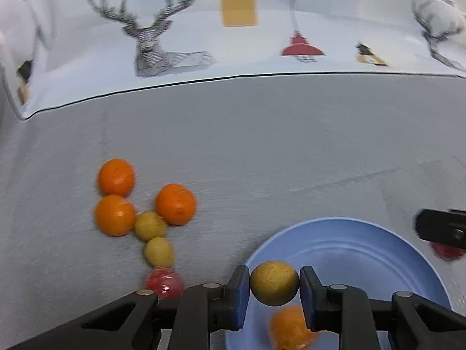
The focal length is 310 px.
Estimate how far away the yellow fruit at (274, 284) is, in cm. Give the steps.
True span ≈ 2.1 cm
Edge pixels: (274, 260), (274, 306)
Span in pixels = 306 − 260 = 46 px
Distance = focal length × true span ÷ span in pixels = 310 × 2.1 ÷ 46 = 14.2 cm
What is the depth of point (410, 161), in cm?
37.5
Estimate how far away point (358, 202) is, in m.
0.32
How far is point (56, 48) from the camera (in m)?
0.35
